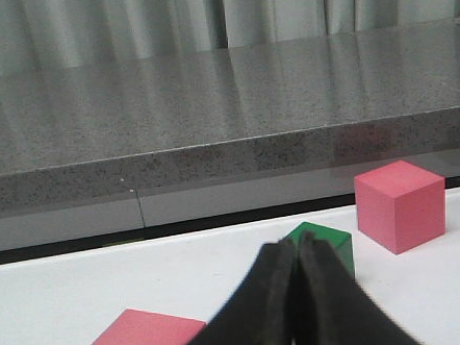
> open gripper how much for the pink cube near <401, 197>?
82 millimetres
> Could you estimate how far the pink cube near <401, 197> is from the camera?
451 millimetres
